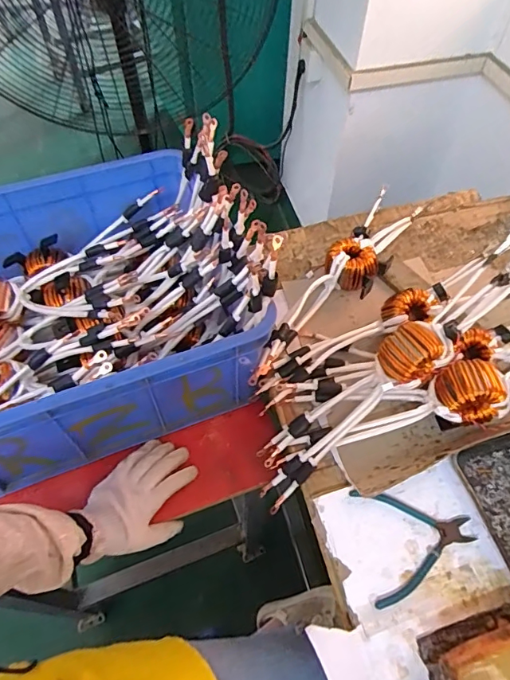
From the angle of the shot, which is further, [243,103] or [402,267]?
[243,103]

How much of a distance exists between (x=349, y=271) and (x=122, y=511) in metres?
0.510

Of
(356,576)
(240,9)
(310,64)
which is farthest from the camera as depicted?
(310,64)

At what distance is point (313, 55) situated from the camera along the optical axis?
1.319 meters

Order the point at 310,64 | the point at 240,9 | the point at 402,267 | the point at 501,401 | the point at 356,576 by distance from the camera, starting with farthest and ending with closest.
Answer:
the point at 310,64
the point at 240,9
the point at 402,267
the point at 501,401
the point at 356,576

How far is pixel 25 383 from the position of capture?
2.119ft

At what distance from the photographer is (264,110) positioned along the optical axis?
71.62 inches

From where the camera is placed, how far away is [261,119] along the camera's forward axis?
6.012 feet

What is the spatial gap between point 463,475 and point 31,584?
523 mm

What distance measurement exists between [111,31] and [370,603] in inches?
50.29

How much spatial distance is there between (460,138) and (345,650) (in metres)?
1.378

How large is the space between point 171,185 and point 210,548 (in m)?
0.799

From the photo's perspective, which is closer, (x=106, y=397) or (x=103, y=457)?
(x=106, y=397)

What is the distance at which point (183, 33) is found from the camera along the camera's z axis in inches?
47.48

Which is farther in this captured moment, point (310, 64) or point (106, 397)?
point (310, 64)

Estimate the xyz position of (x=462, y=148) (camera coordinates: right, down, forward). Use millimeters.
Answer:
(631, -582, 1379)

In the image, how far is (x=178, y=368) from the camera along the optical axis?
1.858 ft

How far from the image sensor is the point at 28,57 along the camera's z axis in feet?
3.607

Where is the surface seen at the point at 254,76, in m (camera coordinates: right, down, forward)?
(-0.001, -0.989, 1.700)

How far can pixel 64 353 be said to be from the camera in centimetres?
63.2

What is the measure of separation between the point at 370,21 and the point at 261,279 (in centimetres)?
95.8

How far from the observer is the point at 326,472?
0.619 m

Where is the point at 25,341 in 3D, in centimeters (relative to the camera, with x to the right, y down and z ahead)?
(-36.3, 0.2, 71.9)
